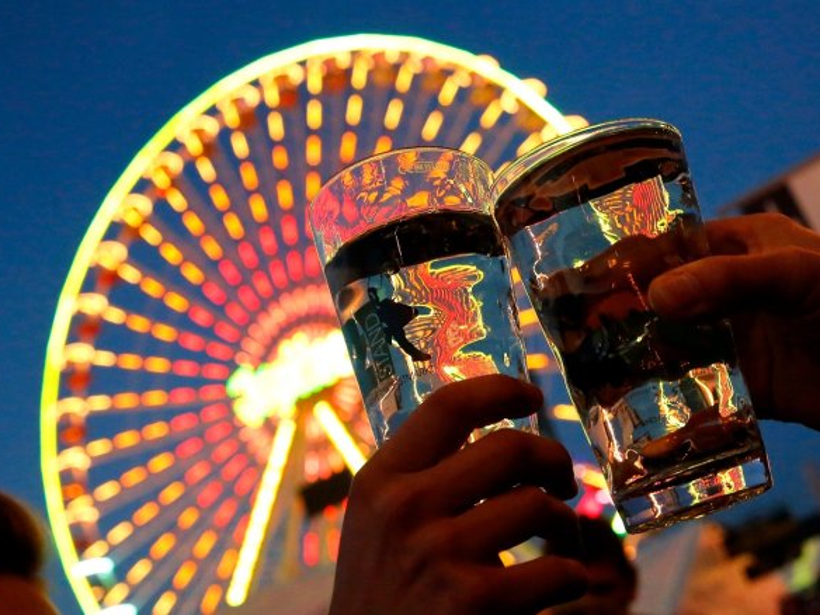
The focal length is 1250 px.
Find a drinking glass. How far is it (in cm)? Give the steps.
Position in the image: (610, 322)
Endpoints: (570, 134), (699, 516)
Apparent size = sqrt((699 - 570)**2 + (516 - 134)**2) = 403 px
Actual size ~ 15.0 cm
Depth = focal length * actual size / apparent size = 1250 * 15.0 / 403 = 46.5 cm
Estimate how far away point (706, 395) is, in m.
0.459
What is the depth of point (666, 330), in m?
0.459
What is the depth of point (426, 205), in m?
0.477
